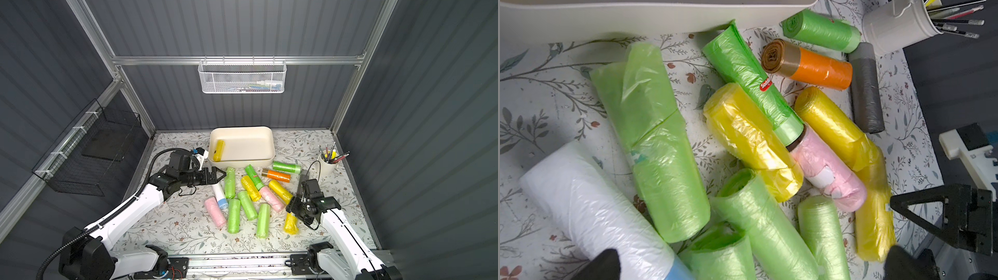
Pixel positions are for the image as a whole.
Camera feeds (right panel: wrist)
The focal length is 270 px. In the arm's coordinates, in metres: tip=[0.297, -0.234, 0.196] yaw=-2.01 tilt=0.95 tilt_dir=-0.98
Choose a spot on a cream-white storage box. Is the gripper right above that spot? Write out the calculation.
Cream-white storage box: at (617, 15)
Spot straight below the gripper: (642, 228)
Error right in the image ~ -0.042 m
Error up in the image ~ 0.143 m
Image right, in the arm's axes = (cos(yaw), sin(yaw)) = (cos(-2.01), sin(-2.01)) = (-0.425, -0.905)
Image up, in the arm's axes = (-sin(yaw), cos(yaw)) = (0.905, -0.425)
Move = error right * image right + error up * image up = -0.042 * (-0.425, -0.905) + 0.143 * (0.905, -0.425) = (0.147, -0.023) m
New position = tip + move = (0.297, -0.234) + (0.147, -0.023) = (0.444, -0.257) m
Distance to move = sqrt(0.147**2 + (-0.023)**2) = 0.149 m
Lined up (within 0.02 m)? 0.149 >= 0.02, so no
